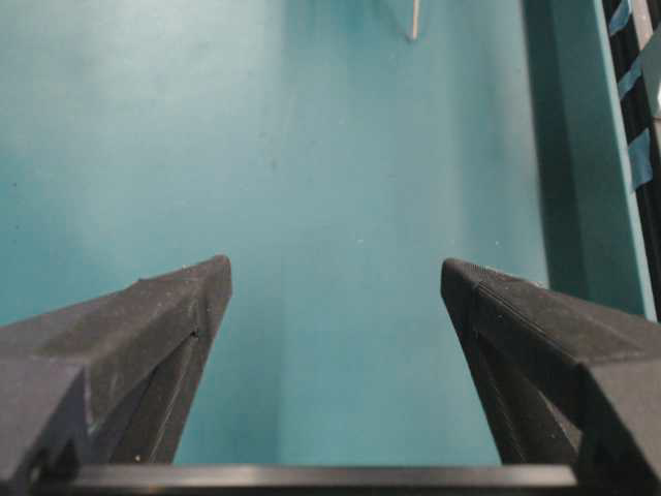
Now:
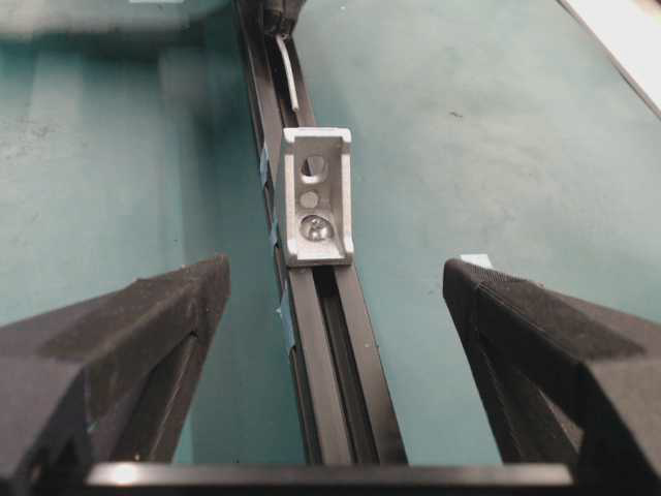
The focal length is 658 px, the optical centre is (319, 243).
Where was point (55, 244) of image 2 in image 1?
[423, 64]
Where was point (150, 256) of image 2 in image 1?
[501, 84]
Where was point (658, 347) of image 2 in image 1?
on the gripper
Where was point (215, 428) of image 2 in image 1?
[560, 234]
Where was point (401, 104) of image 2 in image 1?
out of view
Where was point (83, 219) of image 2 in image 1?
[443, 43]
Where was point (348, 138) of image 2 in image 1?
out of view
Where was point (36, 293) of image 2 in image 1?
[415, 107]
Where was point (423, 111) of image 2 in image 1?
out of view
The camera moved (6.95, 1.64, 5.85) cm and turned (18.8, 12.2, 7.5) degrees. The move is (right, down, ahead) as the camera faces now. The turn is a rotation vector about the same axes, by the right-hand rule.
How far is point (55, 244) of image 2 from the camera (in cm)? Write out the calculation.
Same point in image 1: (423, 64)
Lens distortion: small
Without the rotation = (423, 64) rotated by (-18.8, -12.2, -7.5) degrees = (271, 283)
Parallax in x = 271 - 55 = 216 px
Pixels from centre = 271 - 319 = -48 px
Depth = (focal length * move right - pixels from centre * move ahead) / parallax = (658 * 6.95 - (-48) * 5.85) / 216 = (4573.1 - (-280.8)) / 216 = 4853.9 / 216 = 22.5 cm
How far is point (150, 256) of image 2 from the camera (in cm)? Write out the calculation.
Same point in image 1: (501, 84)
Lens distortion: small
Without the rotation = (501, 84) rotated by (-18.8, -12.2, -7.5) degrees = (346, 293)
Parallax in x = 346 - 150 = 196 px
Pixels from centre = 346 - 319 = 27 px
Depth = (focal length * move right - pixels from centre * move ahead) / parallax = (658 * 6.95 - 27 * 5.85) / 196 = (4573.1 - 157.95) / 196 = 4415.15 / 196 = 22.5 cm
